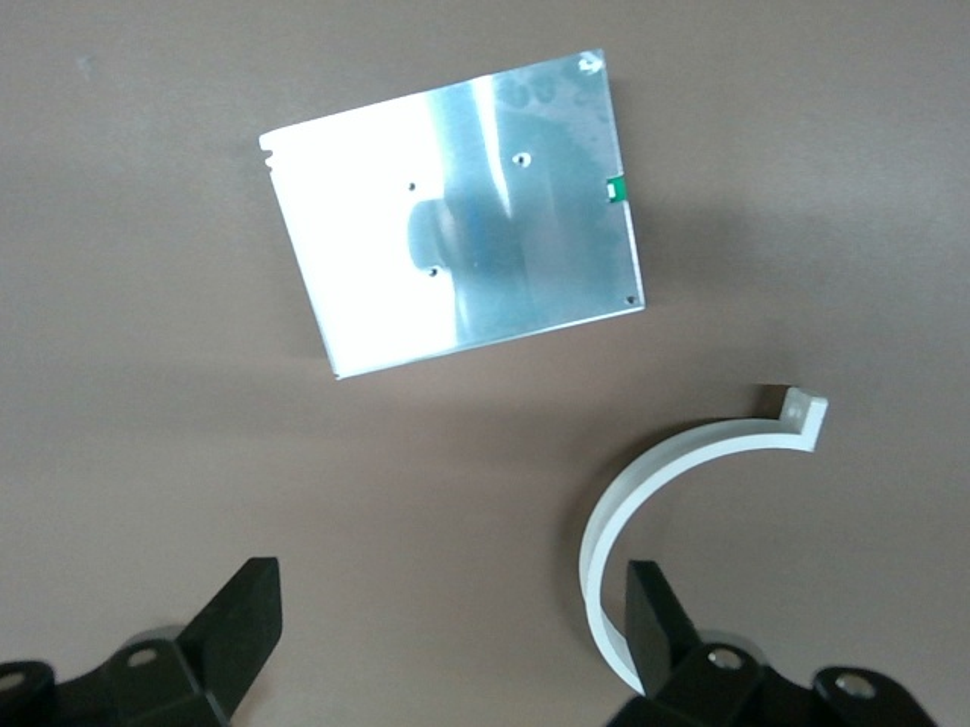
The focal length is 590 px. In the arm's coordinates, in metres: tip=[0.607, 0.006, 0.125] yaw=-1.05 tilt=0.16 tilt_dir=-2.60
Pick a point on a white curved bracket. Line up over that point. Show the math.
White curved bracket: at (644, 477)
Where the gripper would land: (467, 431)
Gap right in the picture ≈ 0.083 m
Gap up in the picture ≈ -0.018 m
Picture right, in the arm's axes = (cos(yaw), sin(yaw)) = (cos(-1.05), sin(-1.05)) = (0.498, -0.867)
Picture up, in the arm's axes = (-sin(yaw), cos(yaw)) = (0.867, 0.498)
Move = gap right × picture right + gap up × picture up = 0.083 × (0.498, -0.867) + (-0.018) × (0.867, 0.498) = (0.026, -0.081) m
Target = tip + move = (0.607, 0.006) + (0.026, -0.081) = (0.633, -0.075) m
Distance to move = √(0.026² + (-0.081)²) = 0.085 m
Already lined up (within 0.02 m)? 0.085 ≥ 0.02, so no
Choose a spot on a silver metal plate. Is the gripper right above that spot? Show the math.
Silver metal plate: at (455, 227)
Where the gripper would land: (467, 431)
Gap right in the picture ≈ 0.000 m
Gap up in the picture ≈ 0.098 m
Picture right, in the arm's axes = (cos(yaw), sin(yaw)) = (cos(-1.05), sin(-1.05)) = (0.498, -0.867)
Picture up, in the arm's axes = (-sin(yaw), cos(yaw)) = (0.867, 0.498)
Move = gap right × picture right + gap up × picture up = 0.000 × (0.498, -0.867) + 0.098 × (0.867, 0.498) = (0.085, 0.049) m
Target = tip + move = (0.607, 0.006) + (0.085, 0.049) = (0.692, 0.055) m
Distance to move = √(0.085² + 0.049²) = 0.098 m
Lined up (within 0.02 m)? 0.098 ≥ 0.02, so no
